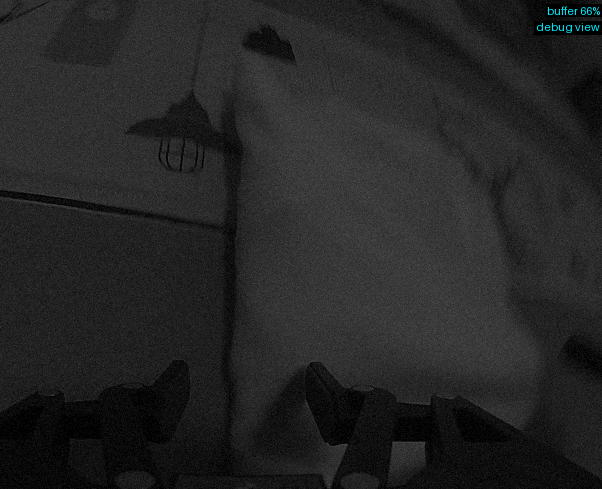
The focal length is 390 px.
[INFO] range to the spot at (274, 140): 19.0 centimeters
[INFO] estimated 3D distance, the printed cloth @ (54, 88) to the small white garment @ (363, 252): 23.3 centimeters
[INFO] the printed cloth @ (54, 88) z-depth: 21.4 centimeters
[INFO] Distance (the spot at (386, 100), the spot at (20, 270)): 37.8 centimeters
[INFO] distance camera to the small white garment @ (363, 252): 17.4 centimeters
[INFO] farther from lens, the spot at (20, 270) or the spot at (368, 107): the spot at (368, 107)
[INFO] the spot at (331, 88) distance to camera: 35.5 centimeters
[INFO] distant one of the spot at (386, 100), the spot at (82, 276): the spot at (386, 100)
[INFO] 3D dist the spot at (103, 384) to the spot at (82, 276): 5.8 centimeters
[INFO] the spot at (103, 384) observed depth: 15.9 centimeters
